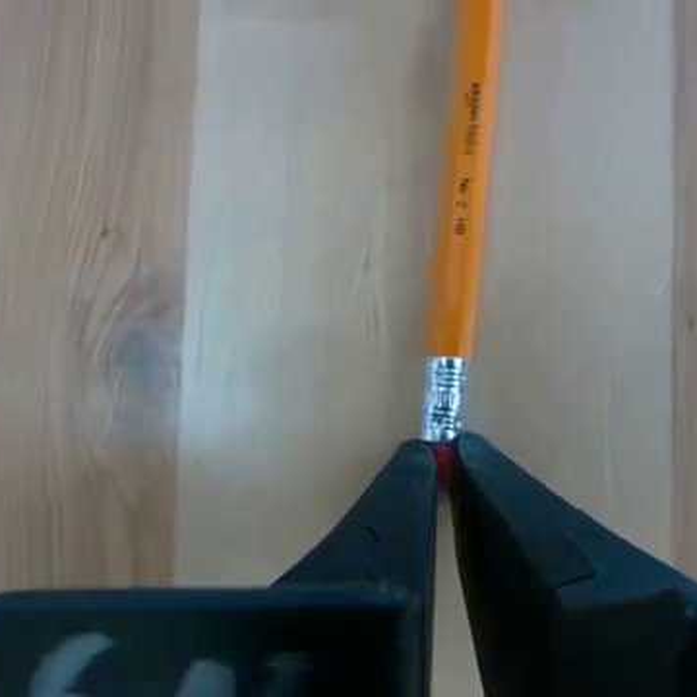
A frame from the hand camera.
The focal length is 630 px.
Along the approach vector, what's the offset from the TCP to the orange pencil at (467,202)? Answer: The orange pencil at (467,202) is 1 cm ahead.
